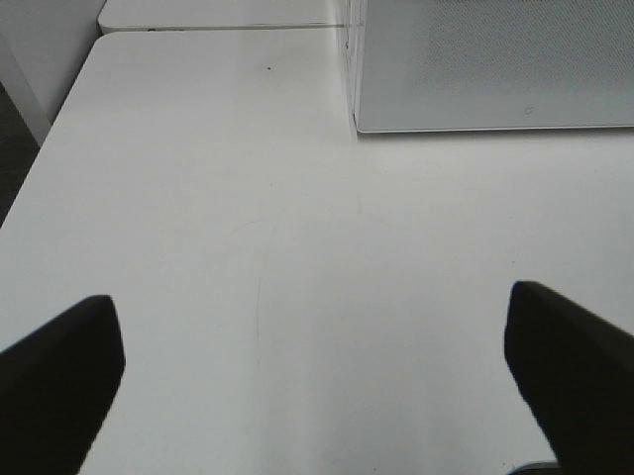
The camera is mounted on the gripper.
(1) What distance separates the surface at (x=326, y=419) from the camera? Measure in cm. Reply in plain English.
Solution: That's 35 centimetres.
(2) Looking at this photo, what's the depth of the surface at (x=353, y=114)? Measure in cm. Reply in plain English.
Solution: The depth is 56 centimetres.
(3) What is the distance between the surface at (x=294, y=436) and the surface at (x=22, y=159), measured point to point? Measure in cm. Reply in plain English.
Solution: Somewhere around 47 centimetres.
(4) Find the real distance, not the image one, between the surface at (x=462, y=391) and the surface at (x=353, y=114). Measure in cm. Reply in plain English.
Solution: The distance is about 32 centimetres.
